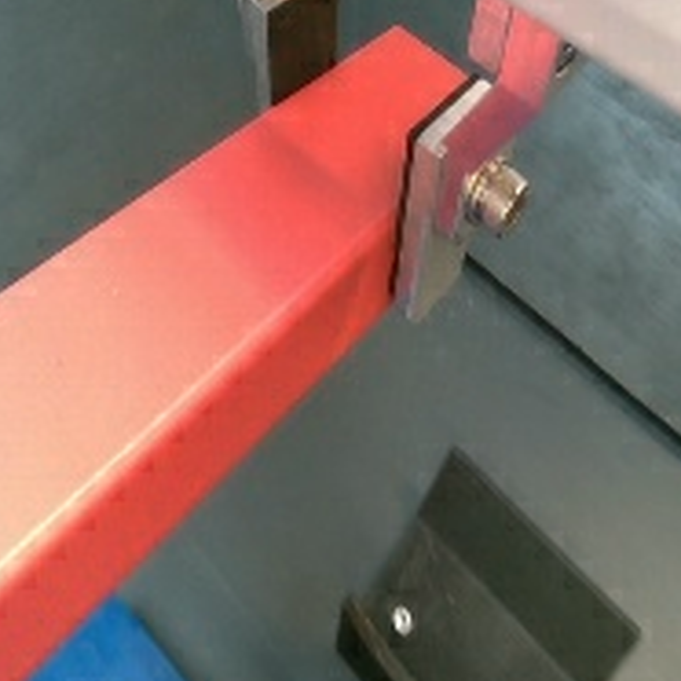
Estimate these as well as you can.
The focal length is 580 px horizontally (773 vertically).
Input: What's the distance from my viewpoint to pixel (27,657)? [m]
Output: 0.09 meters
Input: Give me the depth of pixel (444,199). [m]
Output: 0.12 meters
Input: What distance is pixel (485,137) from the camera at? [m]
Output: 0.11 meters
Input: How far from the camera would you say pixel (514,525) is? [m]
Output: 0.33 meters
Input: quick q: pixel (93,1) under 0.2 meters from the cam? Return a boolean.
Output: False
